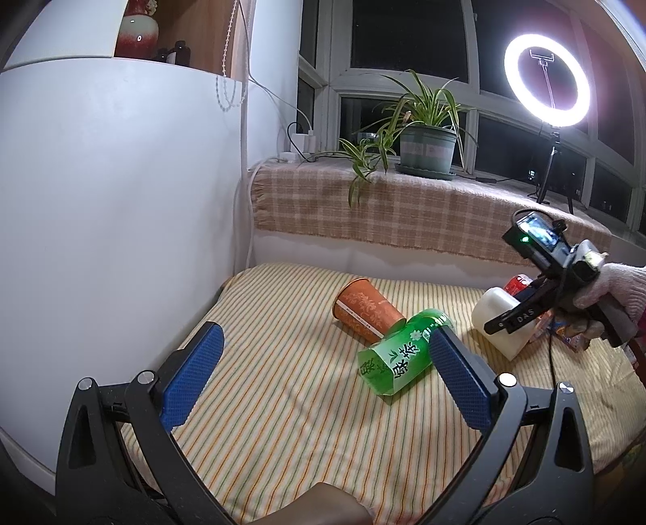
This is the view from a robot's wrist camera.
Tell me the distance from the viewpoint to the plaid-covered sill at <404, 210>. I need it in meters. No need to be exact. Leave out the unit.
0.44

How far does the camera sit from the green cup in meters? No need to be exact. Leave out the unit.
0.22

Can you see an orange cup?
yes

